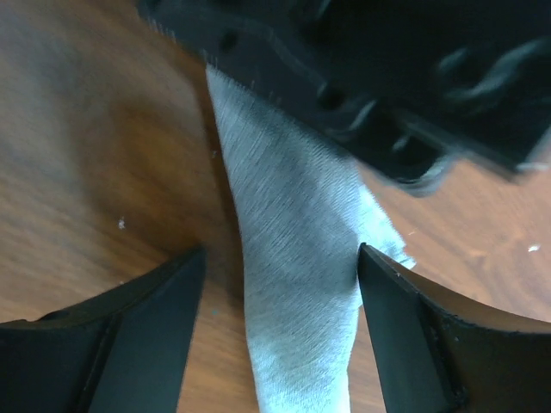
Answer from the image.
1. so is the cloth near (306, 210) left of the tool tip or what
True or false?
false
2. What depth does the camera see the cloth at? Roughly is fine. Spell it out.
fourteen centimetres
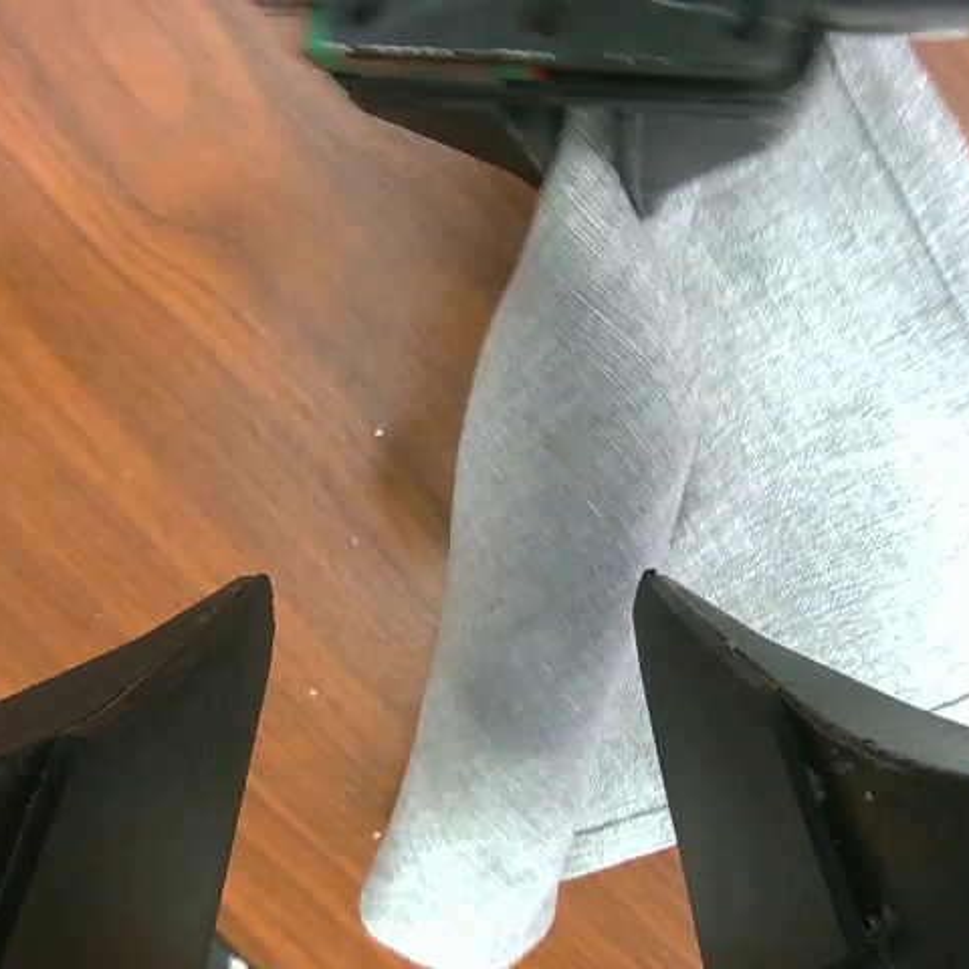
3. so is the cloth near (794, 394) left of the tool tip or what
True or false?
false
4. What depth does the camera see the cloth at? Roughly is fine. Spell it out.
eighteen centimetres
